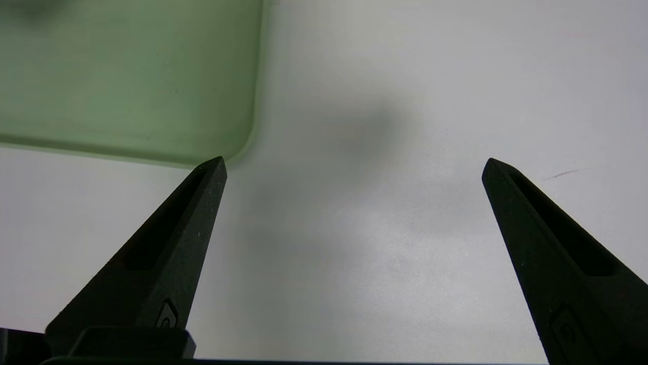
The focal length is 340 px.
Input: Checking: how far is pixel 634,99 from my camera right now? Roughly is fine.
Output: 0.22m
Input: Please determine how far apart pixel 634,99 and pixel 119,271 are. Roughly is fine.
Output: 0.30m
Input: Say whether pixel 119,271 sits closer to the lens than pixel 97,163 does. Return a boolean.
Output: true
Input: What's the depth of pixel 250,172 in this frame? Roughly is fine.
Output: 0.23m
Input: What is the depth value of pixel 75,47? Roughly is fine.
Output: 0.23m
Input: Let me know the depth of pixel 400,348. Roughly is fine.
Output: 0.23m
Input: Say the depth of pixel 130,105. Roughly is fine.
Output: 0.23m
